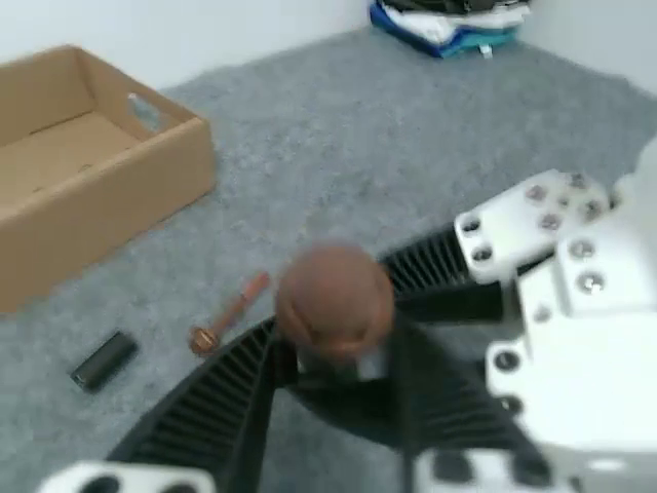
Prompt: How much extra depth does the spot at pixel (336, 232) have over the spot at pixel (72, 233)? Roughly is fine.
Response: ~0.06 m

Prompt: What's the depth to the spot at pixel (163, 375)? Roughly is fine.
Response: ~0.28 m

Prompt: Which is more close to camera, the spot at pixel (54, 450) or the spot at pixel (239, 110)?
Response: the spot at pixel (54, 450)

